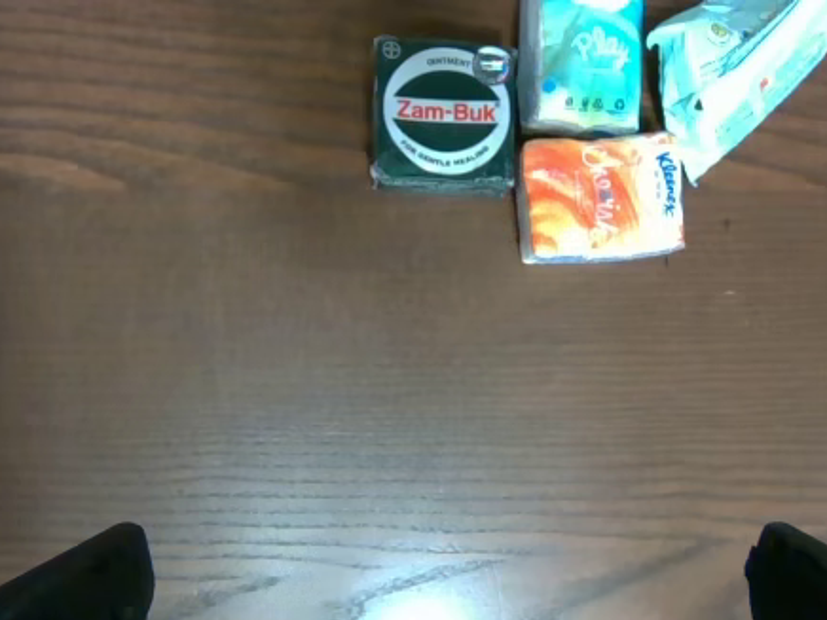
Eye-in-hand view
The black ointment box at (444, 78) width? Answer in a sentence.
That'd be about 62mm.
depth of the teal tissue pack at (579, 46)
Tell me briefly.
About 267mm.
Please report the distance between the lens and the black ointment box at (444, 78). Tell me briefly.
269mm from the camera.
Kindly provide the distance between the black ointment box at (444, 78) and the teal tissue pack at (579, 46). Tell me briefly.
Roughly 60mm in a straight line.
